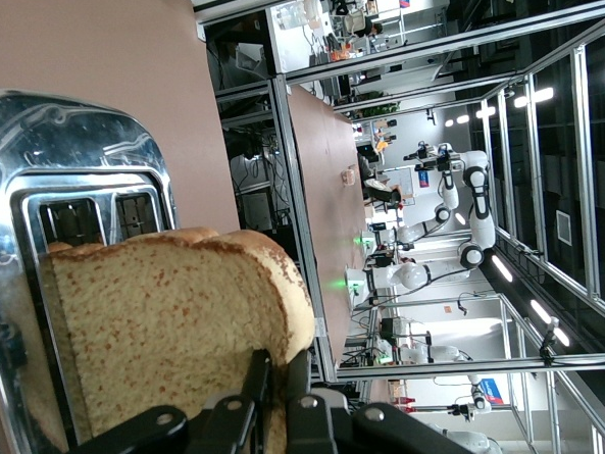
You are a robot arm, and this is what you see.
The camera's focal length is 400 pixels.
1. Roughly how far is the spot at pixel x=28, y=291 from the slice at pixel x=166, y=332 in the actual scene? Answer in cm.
6.5 cm
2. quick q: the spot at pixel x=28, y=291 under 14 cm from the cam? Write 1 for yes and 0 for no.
0
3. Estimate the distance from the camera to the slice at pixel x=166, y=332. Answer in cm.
16.7 cm
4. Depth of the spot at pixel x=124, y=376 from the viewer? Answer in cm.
17.5 cm
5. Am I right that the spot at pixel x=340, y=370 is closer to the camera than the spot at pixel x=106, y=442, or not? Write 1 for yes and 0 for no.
0
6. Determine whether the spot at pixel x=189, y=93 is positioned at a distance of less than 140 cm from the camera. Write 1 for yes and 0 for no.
1
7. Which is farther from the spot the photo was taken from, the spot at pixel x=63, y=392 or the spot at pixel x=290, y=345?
the spot at pixel x=63, y=392
